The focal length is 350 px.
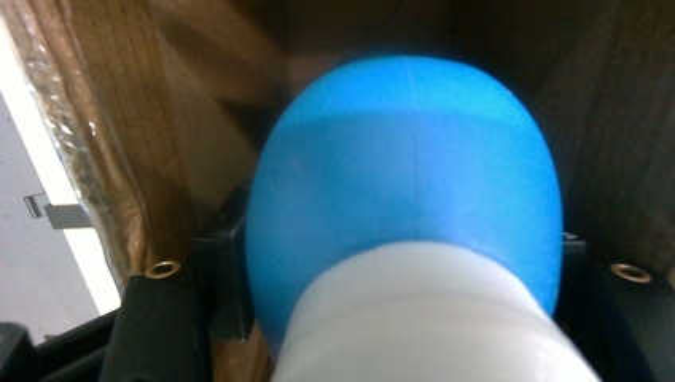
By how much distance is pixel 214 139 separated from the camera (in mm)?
100

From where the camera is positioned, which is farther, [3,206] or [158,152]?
[3,206]

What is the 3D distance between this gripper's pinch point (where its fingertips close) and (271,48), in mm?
102

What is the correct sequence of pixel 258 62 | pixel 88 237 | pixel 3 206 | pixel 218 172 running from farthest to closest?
pixel 3 206 → pixel 88 237 → pixel 258 62 → pixel 218 172

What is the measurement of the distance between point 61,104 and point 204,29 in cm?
5.4

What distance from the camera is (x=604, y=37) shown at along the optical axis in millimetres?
72

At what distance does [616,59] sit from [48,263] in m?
1.468

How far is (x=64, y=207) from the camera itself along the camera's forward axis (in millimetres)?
273

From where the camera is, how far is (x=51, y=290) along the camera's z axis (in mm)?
1158

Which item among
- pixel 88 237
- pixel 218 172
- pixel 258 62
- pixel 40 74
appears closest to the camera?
pixel 40 74

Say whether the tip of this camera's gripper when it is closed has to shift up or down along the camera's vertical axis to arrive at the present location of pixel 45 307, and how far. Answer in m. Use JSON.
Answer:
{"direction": "down", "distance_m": 0.398}

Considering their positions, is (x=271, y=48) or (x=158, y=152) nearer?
(x=158, y=152)

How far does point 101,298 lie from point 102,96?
32.7 centimetres

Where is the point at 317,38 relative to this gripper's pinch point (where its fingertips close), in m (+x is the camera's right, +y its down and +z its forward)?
(-0.021, -0.094, 0.083)

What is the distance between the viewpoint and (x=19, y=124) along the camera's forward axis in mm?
247

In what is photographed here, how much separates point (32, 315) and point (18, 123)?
1372mm

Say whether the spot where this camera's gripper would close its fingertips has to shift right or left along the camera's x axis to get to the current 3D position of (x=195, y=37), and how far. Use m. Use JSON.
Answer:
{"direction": "left", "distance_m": 0.047}

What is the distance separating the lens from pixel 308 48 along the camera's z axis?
199 mm

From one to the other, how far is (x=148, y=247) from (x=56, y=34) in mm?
36

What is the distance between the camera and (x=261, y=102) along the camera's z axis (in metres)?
0.149

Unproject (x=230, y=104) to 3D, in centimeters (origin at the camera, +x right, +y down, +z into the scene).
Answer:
(-3.5, -2.8, 11.3)

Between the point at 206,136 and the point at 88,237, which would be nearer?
the point at 206,136

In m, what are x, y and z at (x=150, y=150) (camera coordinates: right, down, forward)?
(-0.038, -0.008, 0.070)

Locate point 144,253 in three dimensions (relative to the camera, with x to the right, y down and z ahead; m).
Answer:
(-0.035, 0.011, 0.063)

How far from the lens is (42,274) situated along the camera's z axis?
1.134m

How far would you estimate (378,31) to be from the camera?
194 mm

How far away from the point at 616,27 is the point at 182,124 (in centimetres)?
9.5
